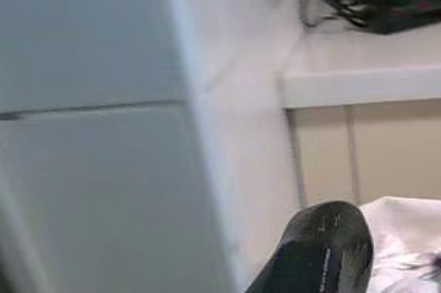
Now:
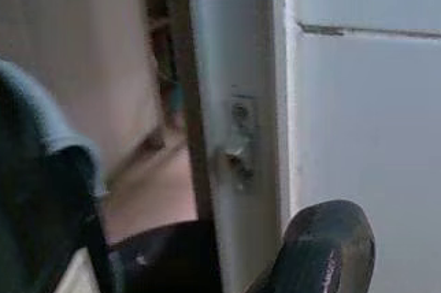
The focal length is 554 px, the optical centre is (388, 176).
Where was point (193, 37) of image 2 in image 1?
out of view
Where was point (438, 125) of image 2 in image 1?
[136, 182]
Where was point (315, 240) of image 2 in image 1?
on the gripper
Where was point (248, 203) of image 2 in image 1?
out of view
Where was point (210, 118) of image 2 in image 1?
out of view
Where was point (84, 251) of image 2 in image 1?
out of view
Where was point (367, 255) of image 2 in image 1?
on the gripper
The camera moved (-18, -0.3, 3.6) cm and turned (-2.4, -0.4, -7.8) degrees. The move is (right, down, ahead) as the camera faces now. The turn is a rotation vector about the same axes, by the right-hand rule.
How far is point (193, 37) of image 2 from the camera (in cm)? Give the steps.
Match in image 1: out of view, so can't triangulate
Estimated depth ≈ 27.7 cm
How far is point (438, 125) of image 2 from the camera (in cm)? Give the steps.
Match in image 1: (136, 182)
Lens distortion: small
With the camera's turn undone = (136, 182) rotated by (2.4, 0.4, 7.8) degrees = (143, 125)
Disparity in x = 143 − 438 = -295 px
Pixels from centre = 143 − 388 = -245 px
Depth = (focal length × move right − pixels from centre × move ahead) ÷ disparity = (554 × (-18) − (-245) × 3.6) ÷ (-295) = (-9972 − (-882)) ÷ (-295) = -9090 ÷ (-295) = 30.8 cm
